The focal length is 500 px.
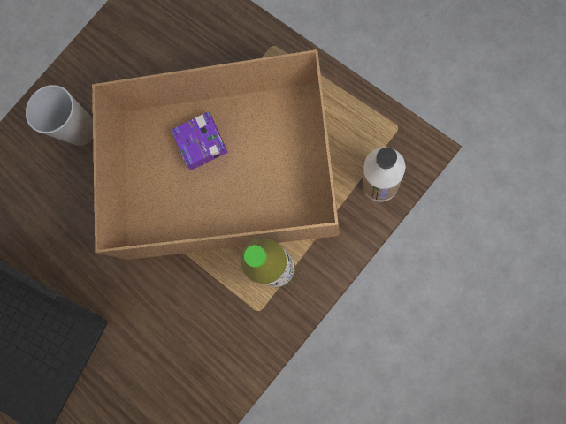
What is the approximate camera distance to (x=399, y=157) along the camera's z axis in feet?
2.548

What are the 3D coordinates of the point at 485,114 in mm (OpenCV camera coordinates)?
(737, -355, 1824)

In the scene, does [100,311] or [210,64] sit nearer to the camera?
[100,311]

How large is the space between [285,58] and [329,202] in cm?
26.3

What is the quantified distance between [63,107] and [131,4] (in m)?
0.266

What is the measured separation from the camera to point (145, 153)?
975mm

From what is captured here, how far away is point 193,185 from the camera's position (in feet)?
3.116

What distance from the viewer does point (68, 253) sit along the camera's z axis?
96.0 centimetres

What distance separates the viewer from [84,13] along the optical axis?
2.134m

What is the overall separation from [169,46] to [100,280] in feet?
1.586

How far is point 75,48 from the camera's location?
104.5 centimetres

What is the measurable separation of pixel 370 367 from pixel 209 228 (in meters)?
1.025

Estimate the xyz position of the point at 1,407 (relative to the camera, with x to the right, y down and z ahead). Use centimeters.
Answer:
(-50.9, 35.4, 90.8)

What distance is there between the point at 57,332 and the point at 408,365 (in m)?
1.178

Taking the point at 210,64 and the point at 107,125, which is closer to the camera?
the point at 107,125

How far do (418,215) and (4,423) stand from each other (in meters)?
1.372

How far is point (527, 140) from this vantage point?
1787 mm

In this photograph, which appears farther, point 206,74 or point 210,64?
point 210,64

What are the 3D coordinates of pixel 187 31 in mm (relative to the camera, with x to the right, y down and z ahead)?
(-193, -366, 1018)

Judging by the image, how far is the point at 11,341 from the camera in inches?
36.54

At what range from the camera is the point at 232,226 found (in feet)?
3.032
